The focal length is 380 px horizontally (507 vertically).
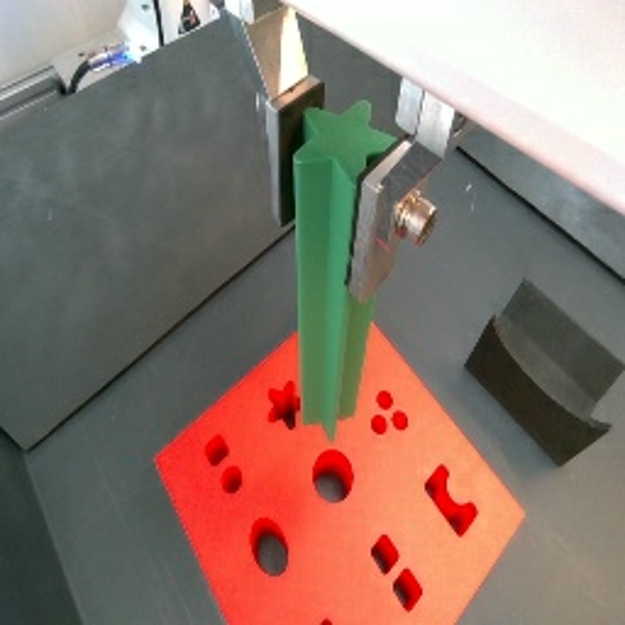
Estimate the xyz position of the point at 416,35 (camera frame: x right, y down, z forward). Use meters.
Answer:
(0.022, -0.042, 0.076)

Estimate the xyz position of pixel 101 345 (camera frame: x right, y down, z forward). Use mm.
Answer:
(-222, 25, 413)

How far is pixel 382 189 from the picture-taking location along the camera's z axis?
11.1 cm

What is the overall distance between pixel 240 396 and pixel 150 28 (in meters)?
0.559

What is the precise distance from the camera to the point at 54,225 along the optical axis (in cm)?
38.1

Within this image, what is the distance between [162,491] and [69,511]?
8.9cm

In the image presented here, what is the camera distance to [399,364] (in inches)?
15.07

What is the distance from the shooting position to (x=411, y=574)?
30.4 centimetres

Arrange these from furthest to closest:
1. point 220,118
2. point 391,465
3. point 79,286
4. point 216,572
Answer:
point 220,118 > point 79,286 > point 391,465 > point 216,572

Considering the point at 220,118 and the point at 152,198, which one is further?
the point at 220,118

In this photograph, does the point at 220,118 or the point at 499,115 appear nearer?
the point at 499,115

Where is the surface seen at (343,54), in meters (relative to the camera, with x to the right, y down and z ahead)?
(0.053, -0.275, 0.536)

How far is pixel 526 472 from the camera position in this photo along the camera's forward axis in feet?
1.275

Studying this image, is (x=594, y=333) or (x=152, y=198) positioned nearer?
(x=152, y=198)

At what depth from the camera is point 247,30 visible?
119 millimetres

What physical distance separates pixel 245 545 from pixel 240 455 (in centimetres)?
5.8

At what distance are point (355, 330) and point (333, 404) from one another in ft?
0.128

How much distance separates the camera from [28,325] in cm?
37.8

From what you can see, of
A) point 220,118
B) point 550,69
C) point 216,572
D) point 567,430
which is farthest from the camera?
point 220,118

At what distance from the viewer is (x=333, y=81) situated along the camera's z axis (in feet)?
1.753

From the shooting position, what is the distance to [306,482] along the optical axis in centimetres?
33.3

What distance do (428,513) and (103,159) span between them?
0.408 meters

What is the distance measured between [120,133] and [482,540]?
1.491ft
